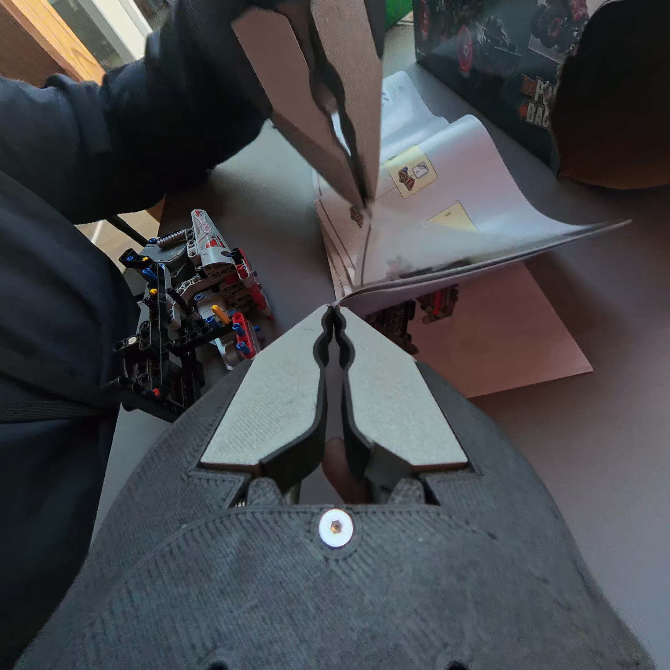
(1) The instruction booklet located at (453, 203) is how far from the camera? I need it in inches. A rough figure will do. Tell me briefly.
Solution: Estimated at 8 inches.
(2) The surface at (653, 213) nearer to the lens than the dark set box located at (489, 43)? (Y/N)
Solution: Y
(3) Give the depth of the surface at (302, 173) relative to the camera. I need it in inches. A rough figure will do. Tell me briefly.
Solution: About 12 inches.
